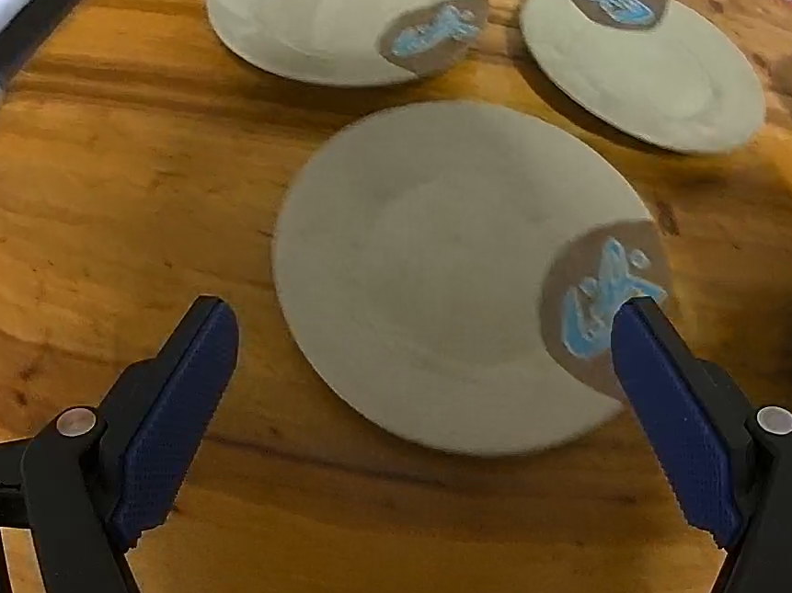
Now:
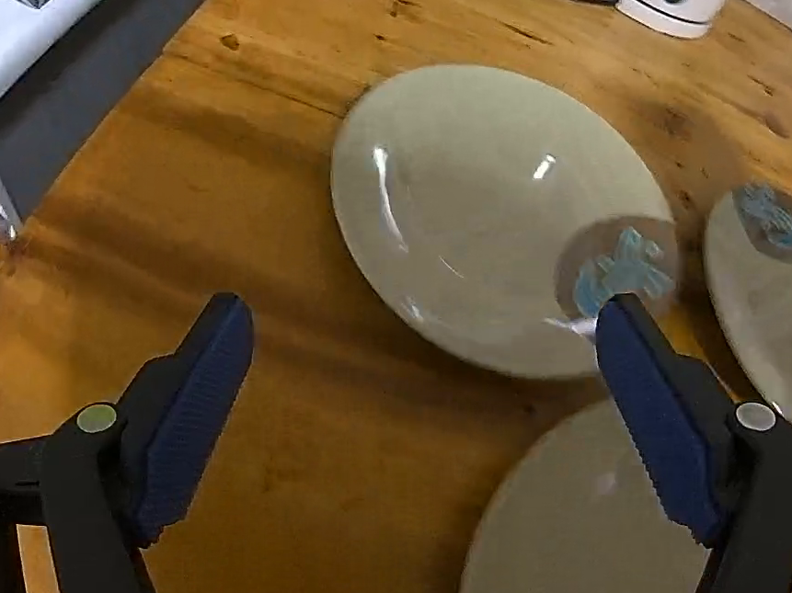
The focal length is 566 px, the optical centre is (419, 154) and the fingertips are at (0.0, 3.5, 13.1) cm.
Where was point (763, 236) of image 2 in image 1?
[600, 12]
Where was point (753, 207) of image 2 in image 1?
out of view
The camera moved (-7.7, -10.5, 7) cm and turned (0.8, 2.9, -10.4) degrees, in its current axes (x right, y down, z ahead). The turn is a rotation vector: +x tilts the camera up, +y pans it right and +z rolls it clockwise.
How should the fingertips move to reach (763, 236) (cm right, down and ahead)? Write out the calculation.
In image 1: (600, 12)
Lens distortion: too large to triangulate
Depth by eye ≈ 26.0 cm
Right of the camera ≈ 18.4 cm
Down from the camera ≈ 4.4 cm
Offset = (right, down, depth) - fingertips = (18.4, 4.4, 26.0) - (0.0, 3.5, 13.1) = (18.4, 0.9, 12.9) cm
Would closing now pinch that exact spot? no
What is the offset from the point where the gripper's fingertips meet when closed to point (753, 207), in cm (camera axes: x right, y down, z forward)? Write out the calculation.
In image 1: out of view, so can't triangulate
Depth by eye ≈ 26.6 cm
Right of the camera ≈ 18.1 cm
Down from the camera ≈ 2.9 cm
Offset = (right, down, depth) - fingertips = (18.1, 2.9, 26.6) - (0.0, 3.5, 13.1) = (18.1, -0.6, 13.5) cm
Would closing now pinch that exact spot? no
